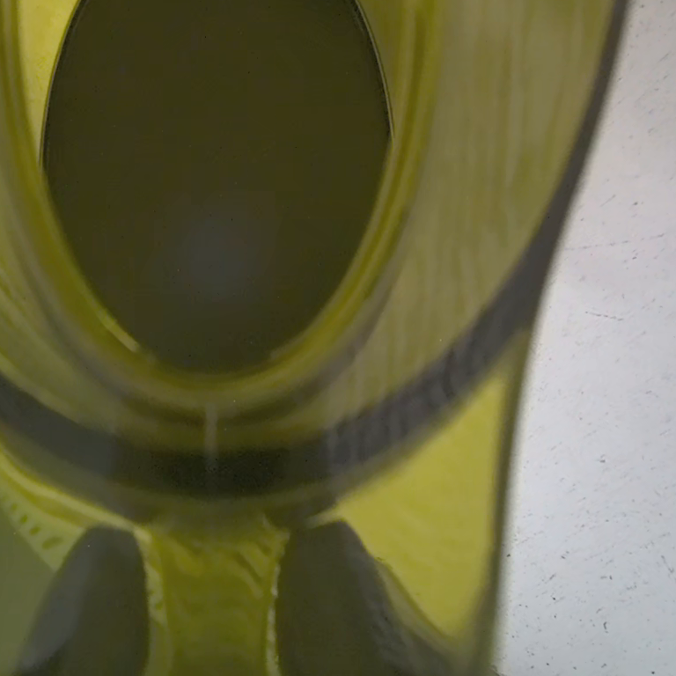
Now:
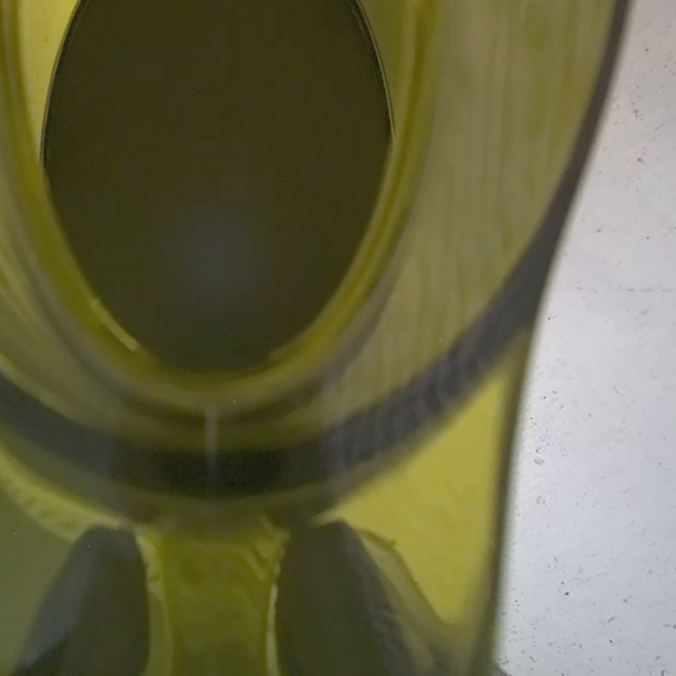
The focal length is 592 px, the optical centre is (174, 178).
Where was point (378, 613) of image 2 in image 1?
on the gripper
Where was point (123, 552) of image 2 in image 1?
on the gripper
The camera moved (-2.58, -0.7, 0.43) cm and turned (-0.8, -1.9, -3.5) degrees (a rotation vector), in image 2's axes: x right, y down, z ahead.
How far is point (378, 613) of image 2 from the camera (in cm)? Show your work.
Match in image 1: it moves with the camera, so can't triangulate
Depth ≈ 6.6 cm
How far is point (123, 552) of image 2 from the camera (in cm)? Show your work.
Match in image 1: it moves with the camera, so can't triangulate
Depth ≈ 7.6 cm
